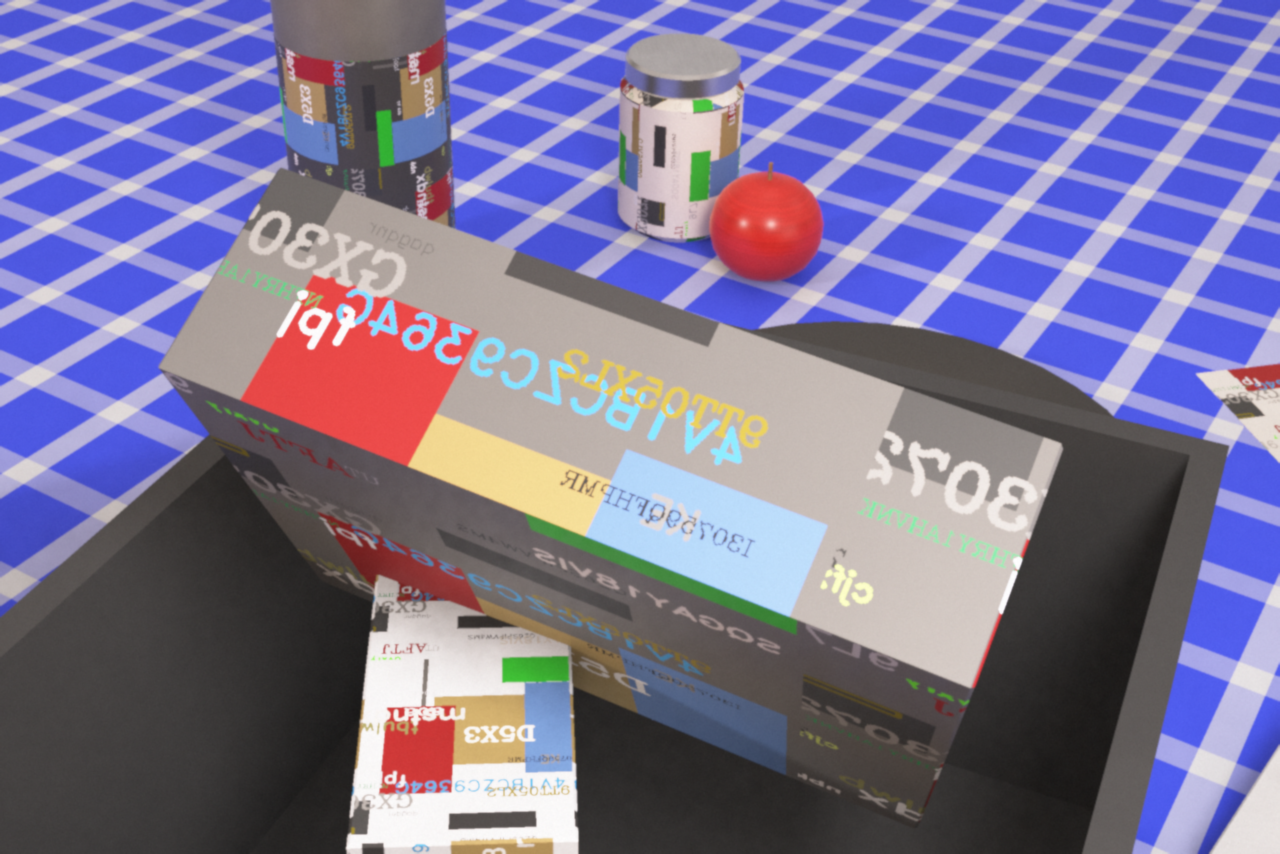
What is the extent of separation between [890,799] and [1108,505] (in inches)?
5.63

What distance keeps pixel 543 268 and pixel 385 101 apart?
18.08 inches

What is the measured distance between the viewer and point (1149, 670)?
1.464 feet

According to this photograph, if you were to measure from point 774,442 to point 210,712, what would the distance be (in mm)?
261

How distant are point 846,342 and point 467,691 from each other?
0.47 m

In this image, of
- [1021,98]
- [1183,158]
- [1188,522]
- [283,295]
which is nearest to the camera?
[283,295]

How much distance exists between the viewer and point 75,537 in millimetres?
749

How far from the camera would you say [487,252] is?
40.1cm

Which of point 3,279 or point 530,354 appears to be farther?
point 3,279

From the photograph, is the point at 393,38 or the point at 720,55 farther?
the point at 720,55

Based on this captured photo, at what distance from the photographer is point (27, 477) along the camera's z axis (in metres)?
0.79

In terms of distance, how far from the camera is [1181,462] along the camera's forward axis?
0.53m

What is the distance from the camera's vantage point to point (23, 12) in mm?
1267

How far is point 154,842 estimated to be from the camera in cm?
53.5

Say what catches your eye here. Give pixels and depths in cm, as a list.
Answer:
- jar (678, 133): 94.4 cm

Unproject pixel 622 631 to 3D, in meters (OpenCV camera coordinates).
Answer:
(-0.005, 0.053, 0.430)

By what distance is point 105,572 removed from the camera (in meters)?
0.47

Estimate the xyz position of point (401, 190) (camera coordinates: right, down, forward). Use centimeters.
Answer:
(-12.4, -12.3, 85.9)
